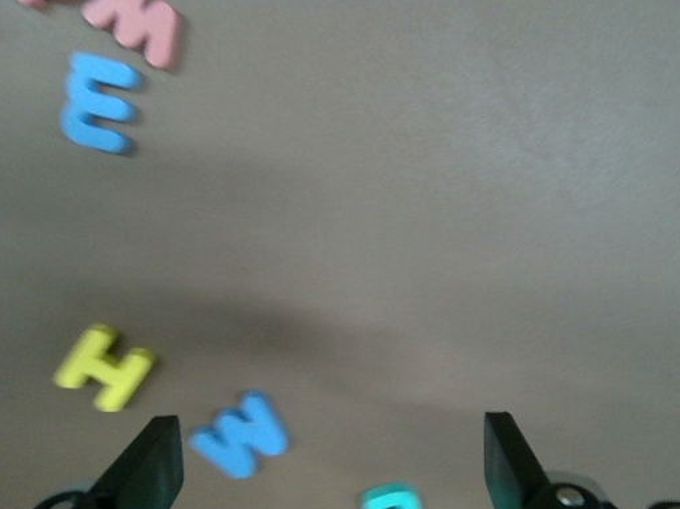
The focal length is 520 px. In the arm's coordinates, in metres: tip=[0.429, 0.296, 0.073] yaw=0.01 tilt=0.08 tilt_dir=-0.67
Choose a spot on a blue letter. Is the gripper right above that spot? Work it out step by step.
Blue letter: pixel (91, 71)
Where the gripper would land: (332, 331)
Offset right in the picture ~ -0.096 m
Offset up in the picture ~ 0.119 m
Picture right, in the arm's axes = (cos(yaw), sin(yaw)) = (cos(0.01), sin(0.01)) = (1.000, 0.010)
Picture up, in the arm's axes = (-sin(yaw), cos(yaw)) = (-0.010, 1.000)
Move = offset right * picture right + offset up * picture up = -0.096 * (1.000, 0.010) + 0.119 * (-0.010, 1.000) = (-0.097, 0.118) m
New position = tip + move = (0.429, 0.296) + (-0.097, 0.118) = (0.332, 0.414) m
Distance to move = sqrt((-0.097)**2 + 0.118**2) = 0.153 m
Lined up (within 0.02 m)? 0.153 >= 0.02, so no
